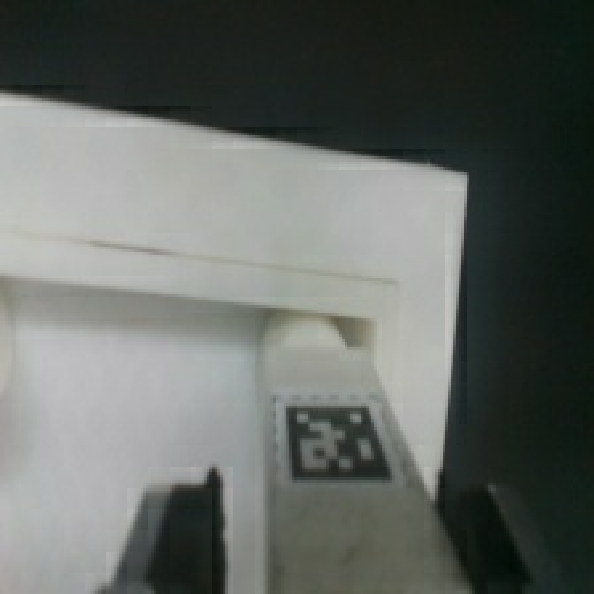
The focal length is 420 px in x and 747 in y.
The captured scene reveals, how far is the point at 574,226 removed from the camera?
165 millimetres

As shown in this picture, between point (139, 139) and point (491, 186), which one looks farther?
point (491, 186)

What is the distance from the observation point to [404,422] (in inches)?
5.21

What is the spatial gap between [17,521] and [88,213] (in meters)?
0.08

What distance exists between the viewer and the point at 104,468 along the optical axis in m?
0.15

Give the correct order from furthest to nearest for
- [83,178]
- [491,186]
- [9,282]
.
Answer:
[491,186], [9,282], [83,178]

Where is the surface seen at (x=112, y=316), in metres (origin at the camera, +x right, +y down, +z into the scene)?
(-0.065, 0.005, 0.144)

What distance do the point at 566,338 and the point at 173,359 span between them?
0.15 metres

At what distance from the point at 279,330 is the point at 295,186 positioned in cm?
2.9

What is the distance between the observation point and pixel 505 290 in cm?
16.5

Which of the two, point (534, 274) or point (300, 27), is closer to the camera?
point (300, 27)

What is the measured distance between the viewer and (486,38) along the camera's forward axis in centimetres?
15.1

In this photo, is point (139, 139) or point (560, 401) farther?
point (560, 401)

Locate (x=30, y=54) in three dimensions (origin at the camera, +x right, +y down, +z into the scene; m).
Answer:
(-0.086, -0.042, 0.132)

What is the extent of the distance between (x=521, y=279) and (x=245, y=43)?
4.59 inches

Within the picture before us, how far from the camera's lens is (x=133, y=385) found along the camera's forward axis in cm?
14.8

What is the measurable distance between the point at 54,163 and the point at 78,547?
0.08m

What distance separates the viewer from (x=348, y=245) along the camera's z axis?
12.4cm

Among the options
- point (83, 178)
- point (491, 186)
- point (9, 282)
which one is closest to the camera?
point (83, 178)

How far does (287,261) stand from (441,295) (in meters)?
0.05

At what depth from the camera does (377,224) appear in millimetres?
124

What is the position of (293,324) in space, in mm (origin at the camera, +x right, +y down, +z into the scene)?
(-3, 6, 130)

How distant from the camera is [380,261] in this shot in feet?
0.41
